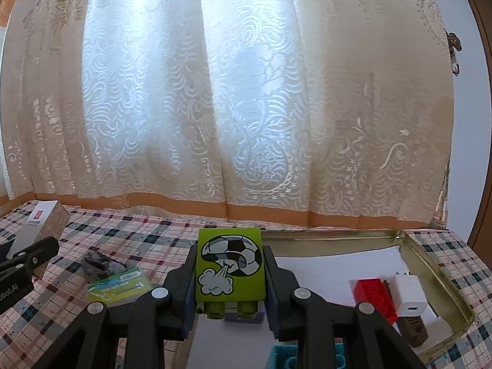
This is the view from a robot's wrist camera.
Need the closer of the teal block located at (284,365) and the crumpled dark wrapper located at (99,265) to the camera. Use a full sentence.
Answer: Out of the teal block located at (284,365) and the crumpled dark wrapper located at (99,265), closest to the camera is the teal block.
Need the closer of the green packet located at (118,284) and the red block located at (373,297) to the camera. Use a full sentence.
Answer: Out of the green packet located at (118,284) and the red block located at (373,297), closest to the camera is the red block.
Can you estimate how wide the green toy block located at (230,267) actually is? Roughly is fine. Use a full sentence.
Answer: A gripper closing on the green toy block located at (230,267) needs an opening of about 0.03 metres.
Guess how far the green toy block located at (230,267) is from the lens. Roughly is fine. Use a full sentence.
Answer: The distance between the lens and the green toy block located at (230,267) is 0.09 metres.
